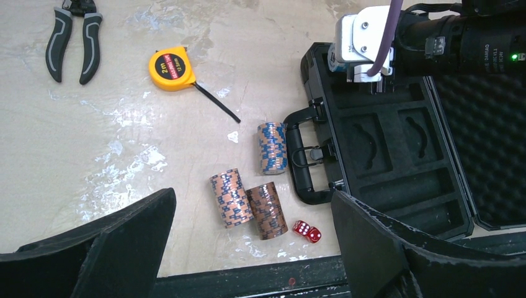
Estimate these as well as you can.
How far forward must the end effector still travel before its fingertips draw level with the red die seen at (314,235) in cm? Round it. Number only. 8
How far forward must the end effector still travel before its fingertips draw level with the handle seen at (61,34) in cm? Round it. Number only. 26
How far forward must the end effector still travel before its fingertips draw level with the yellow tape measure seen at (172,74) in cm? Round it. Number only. 24
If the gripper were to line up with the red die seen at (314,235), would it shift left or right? right
